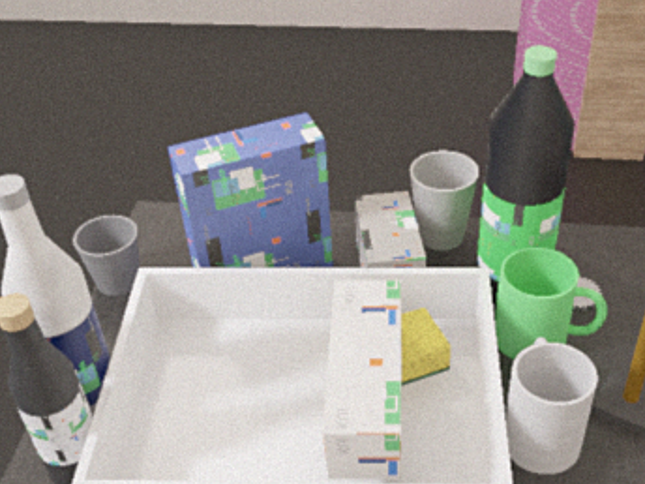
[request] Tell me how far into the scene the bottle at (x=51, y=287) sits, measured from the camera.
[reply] The distance between the camera and the bottle at (x=51, y=287) comes out to 32.5 inches.
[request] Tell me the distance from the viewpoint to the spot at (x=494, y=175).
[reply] In camera coordinates, the spot at (x=494, y=175) has a depth of 37.6 inches.
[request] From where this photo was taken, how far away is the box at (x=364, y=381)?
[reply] The box at (x=364, y=381) sits 32.7 inches from the camera.
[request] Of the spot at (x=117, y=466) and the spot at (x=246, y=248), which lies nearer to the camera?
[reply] Measured from the camera, the closer of the spot at (x=117, y=466) and the spot at (x=246, y=248) is the spot at (x=117, y=466).
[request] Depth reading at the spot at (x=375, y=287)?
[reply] The spot at (x=375, y=287) sits 36.6 inches from the camera.
